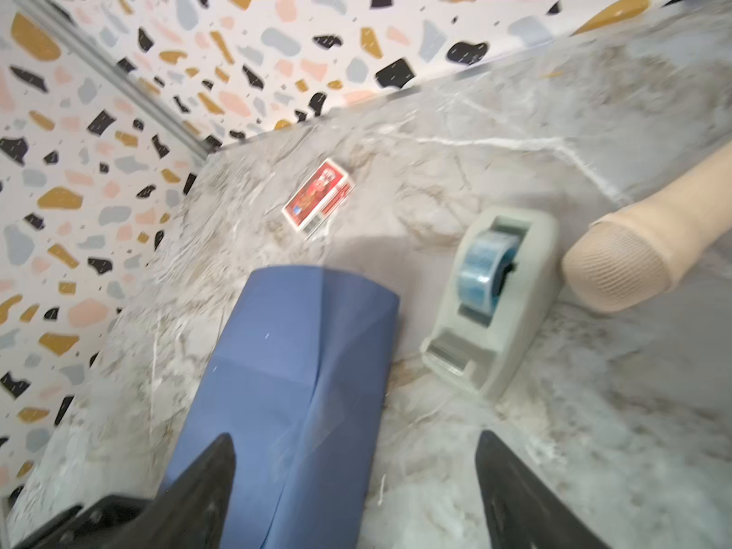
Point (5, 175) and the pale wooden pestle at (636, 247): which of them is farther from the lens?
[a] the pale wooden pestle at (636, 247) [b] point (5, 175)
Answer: b
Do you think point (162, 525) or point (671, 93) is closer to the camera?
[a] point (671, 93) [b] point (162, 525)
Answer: b
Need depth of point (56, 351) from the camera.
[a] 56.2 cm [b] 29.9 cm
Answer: a
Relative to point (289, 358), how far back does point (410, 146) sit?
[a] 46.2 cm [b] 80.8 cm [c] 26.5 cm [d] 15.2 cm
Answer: d
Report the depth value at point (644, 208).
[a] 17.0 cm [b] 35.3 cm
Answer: a
